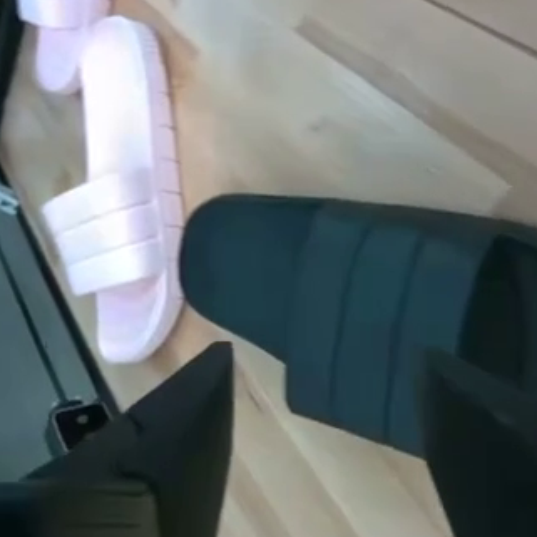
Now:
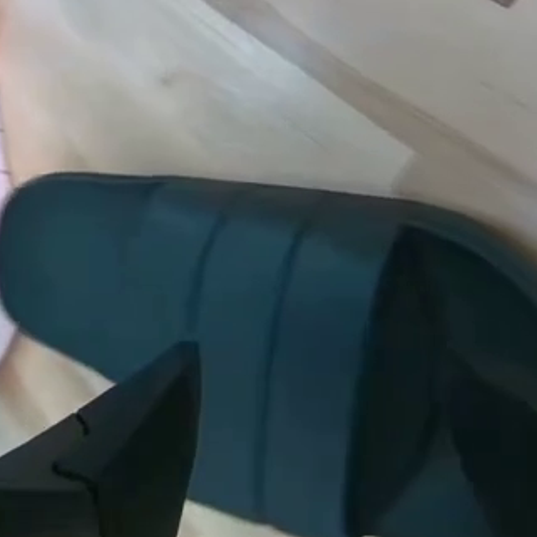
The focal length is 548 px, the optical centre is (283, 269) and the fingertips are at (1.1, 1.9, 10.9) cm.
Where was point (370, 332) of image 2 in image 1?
[468, 312]
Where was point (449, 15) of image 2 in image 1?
out of view
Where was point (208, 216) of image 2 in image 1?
[357, 229]
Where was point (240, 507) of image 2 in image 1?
[373, 435]
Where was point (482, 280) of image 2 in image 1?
out of view
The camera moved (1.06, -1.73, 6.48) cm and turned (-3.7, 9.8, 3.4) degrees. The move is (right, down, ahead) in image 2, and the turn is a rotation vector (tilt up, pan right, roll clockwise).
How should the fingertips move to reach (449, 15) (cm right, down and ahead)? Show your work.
Same point in image 1: out of view, so can't triangulate
Depth ≈ 15.2 cm
Right of the camera = (x - centre x) · depth / focal length = (449 - 283) · 15.2 / 548 = 4.6 cm
Down from the camera = (y - centre y) · depth / focal length = (15 - 269) · 15.2 / 548 = -7.0 cm
From the fingertips = (right, down, depth) - fingertips = (4.6, -7.0, 15.2) - (1.1, 1.9, 10.9) = (3.5, -8.9, 4.3) cm
Would closing now pinch that exact spot? no
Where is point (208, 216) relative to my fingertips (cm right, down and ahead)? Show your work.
Same point in image 1: (357, 229)
Lens distortion: small
Without the rotation = (357, 229) rotated by (3.7, -9.8, -3.4) degrees = (259, 192)
Shift in x = 259 - 208 = 51 px
Pixels from centre = 259 - 283 = -24 px
Depth = (focal length · move right - pixels from centre · move ahead) / shift = (548 · 1.06 - (-24) · 6.48) / 51 = (580.88 - (-155.52)) / 51 = 736.4 / 51 = 14.4 cm
Right of the camera = (x - centre x) · depth / focal length = (208 - 283) · 14.4 / 548 = -2.0 cm
Down from the camera = (y - centre y) · depth / focal length = (216 - 269) · 14.4 / 548 = -1.4 cm
From the fingertips = (right, down, depth) - fingertips = (-2.0, -1.4, 14.4) - (1.1, 1.9, 10.9) = (-3.1, -3.3, 3.5) cm
Would closing now pinch that exact spot? no
